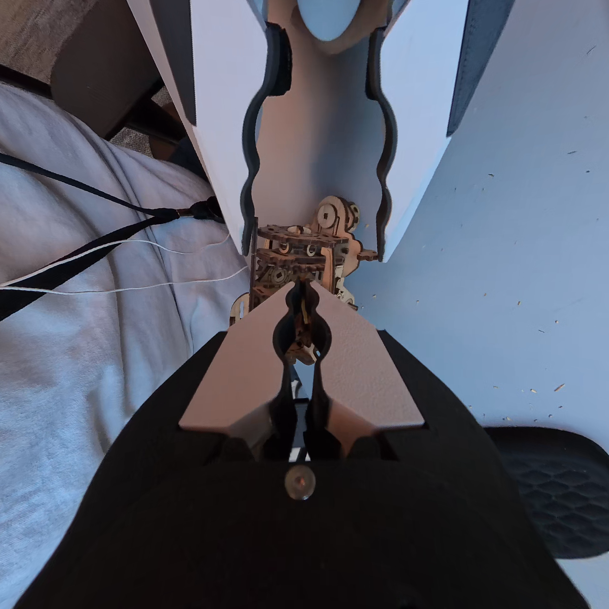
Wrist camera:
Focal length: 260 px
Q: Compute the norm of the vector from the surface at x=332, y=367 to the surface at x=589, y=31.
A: About 20.9 centimetres.
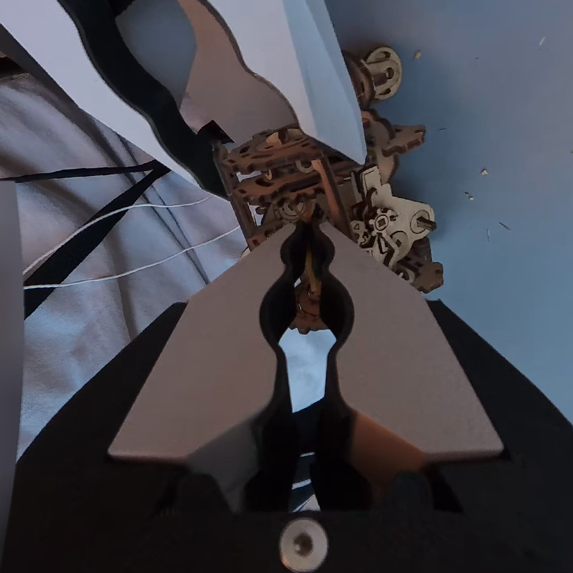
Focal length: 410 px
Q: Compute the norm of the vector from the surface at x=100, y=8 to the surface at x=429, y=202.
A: About 14.5 centimetres.
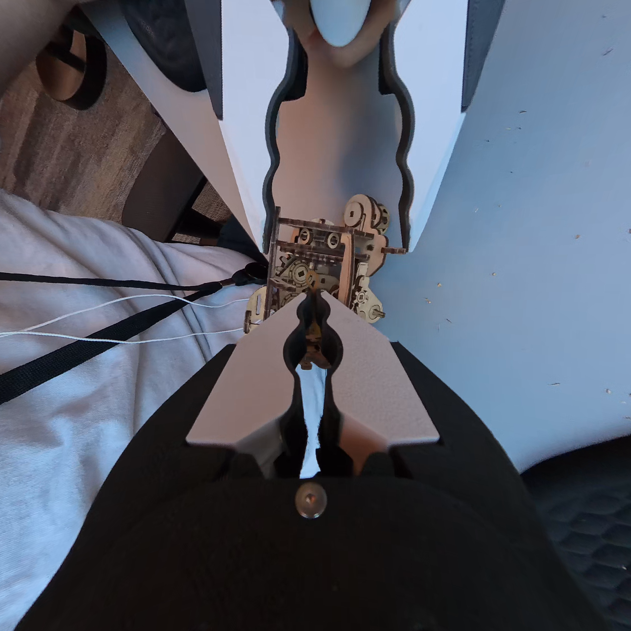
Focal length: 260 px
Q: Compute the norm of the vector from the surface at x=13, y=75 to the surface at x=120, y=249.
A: About 16.5 centimetres.
